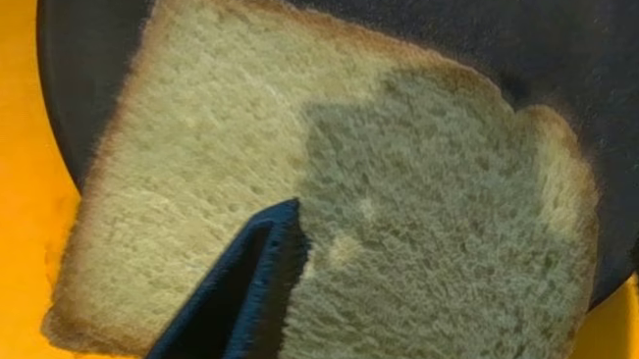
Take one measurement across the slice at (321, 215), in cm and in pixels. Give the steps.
Real size: about 13.1 cm
Edges: (99, 152), (590, 292)
Size in the image = sqrt((590 - 99)^2 + (292 - 152)^2) = 511 px
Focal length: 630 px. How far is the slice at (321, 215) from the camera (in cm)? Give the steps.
Depth = focal length * real size / size in the image = 630 * 13.1 / 511 = 16.2 cm
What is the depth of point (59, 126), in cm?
17.2
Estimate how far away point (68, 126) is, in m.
0.172
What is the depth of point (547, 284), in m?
0.168
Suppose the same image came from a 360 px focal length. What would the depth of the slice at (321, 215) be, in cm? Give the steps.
Depth = focal length * real size / size in the image = 360 * 13.1 / 511 = 9.2 cm
